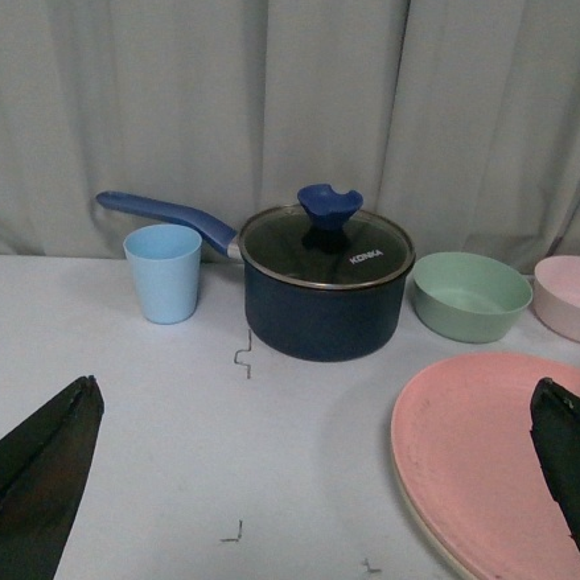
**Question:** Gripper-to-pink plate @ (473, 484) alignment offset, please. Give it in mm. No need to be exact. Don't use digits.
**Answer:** Right: one hundred forty-six millimetres, down: two hundred fifty-one millimetres

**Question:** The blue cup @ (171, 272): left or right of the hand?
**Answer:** Left

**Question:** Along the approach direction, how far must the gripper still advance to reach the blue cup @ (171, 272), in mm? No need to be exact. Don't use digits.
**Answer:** Three hundred sixty millimetres

